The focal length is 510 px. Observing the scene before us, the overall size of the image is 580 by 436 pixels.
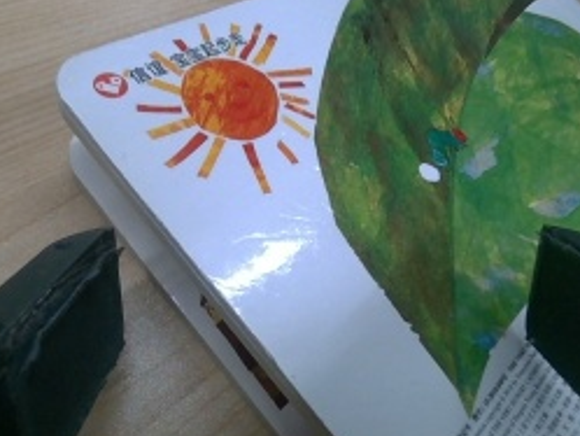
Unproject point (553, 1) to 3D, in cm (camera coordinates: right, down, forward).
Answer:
(9.1, -7.5, 17.8)

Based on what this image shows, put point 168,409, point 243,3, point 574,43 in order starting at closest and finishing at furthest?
point 168,409 < point 243,3 < point 574,43

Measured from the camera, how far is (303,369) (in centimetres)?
9.0

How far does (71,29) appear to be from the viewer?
5.58 inches

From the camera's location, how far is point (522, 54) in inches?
6.17

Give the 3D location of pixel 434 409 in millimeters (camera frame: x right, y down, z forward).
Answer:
(27, 36, 95)

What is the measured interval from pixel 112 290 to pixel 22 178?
0.176ft

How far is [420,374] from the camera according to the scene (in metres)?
0.097

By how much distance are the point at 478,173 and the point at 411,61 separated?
1.44 inches

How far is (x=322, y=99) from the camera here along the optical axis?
122 mm

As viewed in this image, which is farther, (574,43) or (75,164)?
(574,43)

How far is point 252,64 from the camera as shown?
121mm

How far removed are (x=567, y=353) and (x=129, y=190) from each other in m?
0.083

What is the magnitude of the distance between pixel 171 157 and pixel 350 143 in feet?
0.138

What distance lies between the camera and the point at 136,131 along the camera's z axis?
0.102 meters

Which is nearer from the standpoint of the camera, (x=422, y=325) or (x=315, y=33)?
(x=422, y=325)

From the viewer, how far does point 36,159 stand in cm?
12.2

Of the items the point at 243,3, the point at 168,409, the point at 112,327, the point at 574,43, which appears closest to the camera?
the point at 112,327

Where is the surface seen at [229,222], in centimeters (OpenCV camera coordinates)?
(-1.2, 0.1, 9.9)

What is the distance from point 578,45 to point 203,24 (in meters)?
0.125

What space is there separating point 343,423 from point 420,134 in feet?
0.237

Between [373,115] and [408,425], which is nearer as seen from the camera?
[408,425]

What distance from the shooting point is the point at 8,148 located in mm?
121
